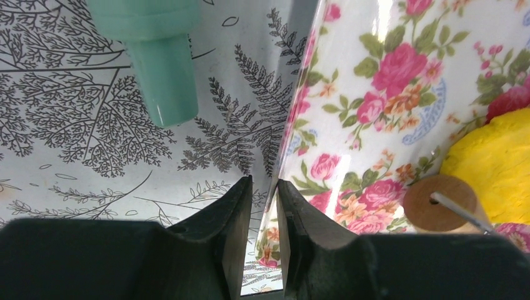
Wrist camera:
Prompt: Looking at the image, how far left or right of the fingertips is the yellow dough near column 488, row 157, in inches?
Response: right: 5.1

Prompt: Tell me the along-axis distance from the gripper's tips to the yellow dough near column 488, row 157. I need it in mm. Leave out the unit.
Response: 14

